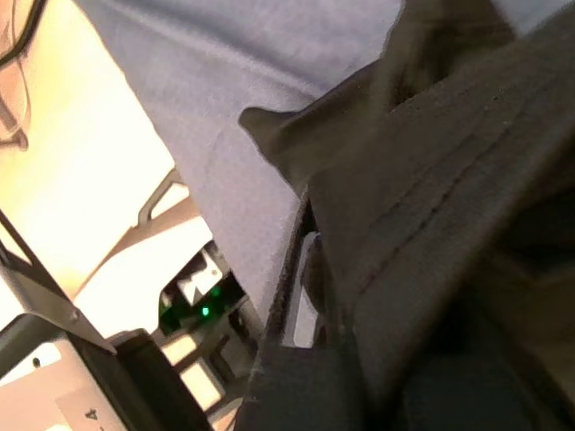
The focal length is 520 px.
Q: Looking at this photo, is the spot at x=166, y=248 or the spot at x=259, y=210 farther from where the picture was taken?
A: the spot at x=166, y=248
Q: Looking at this photo, is the spot at x=15, y=413 or the spot at x=208, y=46 farther from where the picture was taken?
A: the spot at x=15, y=413
Q: Looking at this photo, is the spot at x=244, y=192 or the spot at x=513, y=2 farther from where the picture was taken?
A: the spot at x=244, y=192
